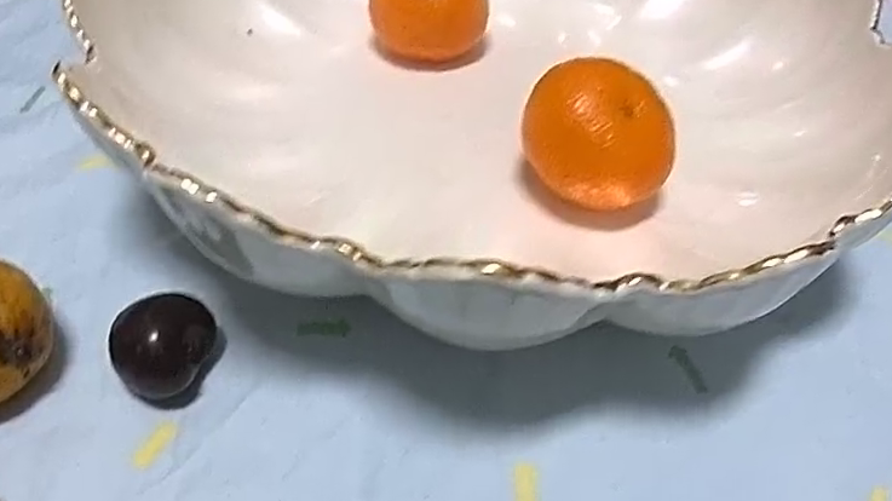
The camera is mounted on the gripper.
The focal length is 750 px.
**Question:** Would swinging the camera right bring the dark plum closer to the middle of the image?
**Answer:** no

**Question:** If the camera panned left, would the dark plum's distance from the centre of the view grow?
**Answer:** no

